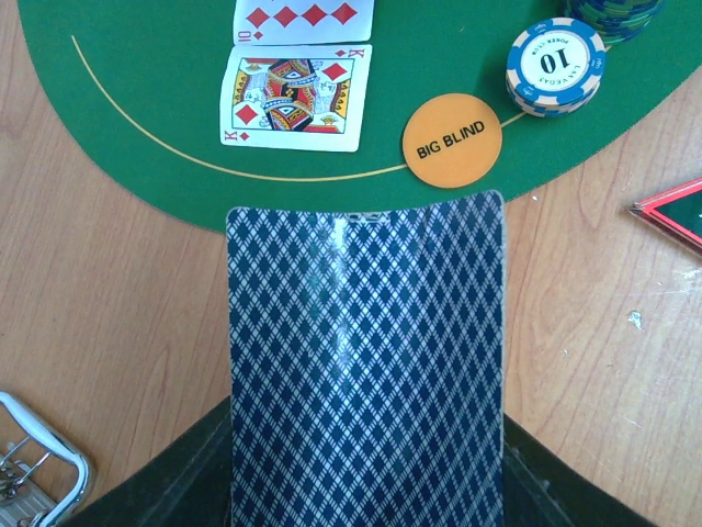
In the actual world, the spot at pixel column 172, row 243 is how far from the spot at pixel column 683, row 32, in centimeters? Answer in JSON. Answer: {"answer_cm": 28.3}
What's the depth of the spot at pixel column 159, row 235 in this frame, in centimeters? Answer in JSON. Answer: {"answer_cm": 26.2}
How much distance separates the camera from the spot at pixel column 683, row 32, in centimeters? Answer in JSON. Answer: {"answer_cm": 19.6}
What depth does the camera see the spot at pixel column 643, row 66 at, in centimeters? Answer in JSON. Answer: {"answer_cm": 19.9}
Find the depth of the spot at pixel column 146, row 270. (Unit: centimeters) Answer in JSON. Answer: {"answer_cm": 26.2}
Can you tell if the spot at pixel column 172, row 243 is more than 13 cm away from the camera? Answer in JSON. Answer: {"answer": true}
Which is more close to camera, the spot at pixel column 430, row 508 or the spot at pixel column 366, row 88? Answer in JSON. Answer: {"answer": "spot at pixel column 430, row 508"}
